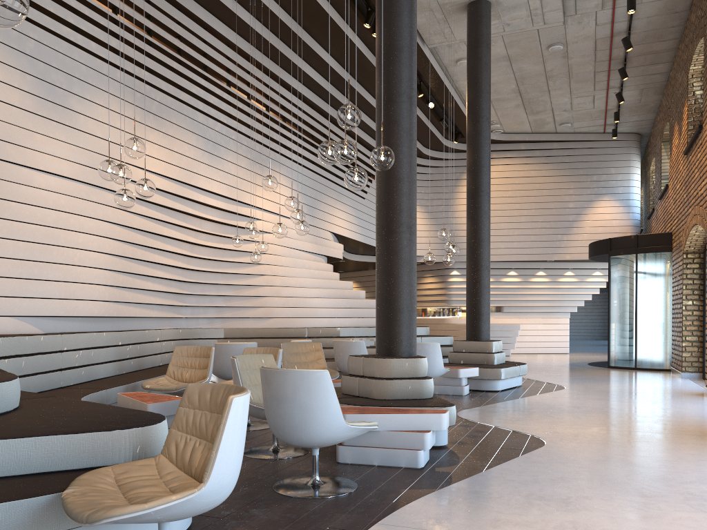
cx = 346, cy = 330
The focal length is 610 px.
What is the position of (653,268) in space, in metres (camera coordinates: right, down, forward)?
(6.19, -1.25, 12.27)

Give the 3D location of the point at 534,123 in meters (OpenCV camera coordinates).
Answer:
(4.88, -5.39, 15.85)

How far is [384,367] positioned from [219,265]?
517 cm

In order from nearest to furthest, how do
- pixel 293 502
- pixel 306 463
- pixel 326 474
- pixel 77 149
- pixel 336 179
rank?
pixel 293 502
pixel 326 474
pixel 306 463
pixel 77 149
pixel 336 179

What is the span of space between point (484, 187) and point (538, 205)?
8287 millimetres

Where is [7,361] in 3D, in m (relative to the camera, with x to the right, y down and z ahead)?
(-2.81, 0.25, 5.04)

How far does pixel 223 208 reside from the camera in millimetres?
9091

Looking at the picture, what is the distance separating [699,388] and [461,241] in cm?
915

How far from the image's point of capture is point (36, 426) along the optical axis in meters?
2.80

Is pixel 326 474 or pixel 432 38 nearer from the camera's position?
pixel 326 474

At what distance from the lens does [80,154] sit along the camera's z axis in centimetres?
647

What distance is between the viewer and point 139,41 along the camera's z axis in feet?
24.0

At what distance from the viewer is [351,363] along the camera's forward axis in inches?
220

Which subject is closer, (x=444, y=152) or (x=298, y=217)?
(x=298, y=217)

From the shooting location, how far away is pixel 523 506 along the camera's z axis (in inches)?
134

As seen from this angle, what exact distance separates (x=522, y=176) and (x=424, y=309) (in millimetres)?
4986

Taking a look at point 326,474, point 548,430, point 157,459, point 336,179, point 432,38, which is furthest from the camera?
point 336,179

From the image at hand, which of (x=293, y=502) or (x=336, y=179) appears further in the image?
(x=336, y=179)

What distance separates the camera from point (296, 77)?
36.0 ft

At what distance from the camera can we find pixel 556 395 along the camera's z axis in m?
8.39

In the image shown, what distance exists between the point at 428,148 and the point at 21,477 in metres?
15.7

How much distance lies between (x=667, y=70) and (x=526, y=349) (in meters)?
8.54

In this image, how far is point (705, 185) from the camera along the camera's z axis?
8.59 meters
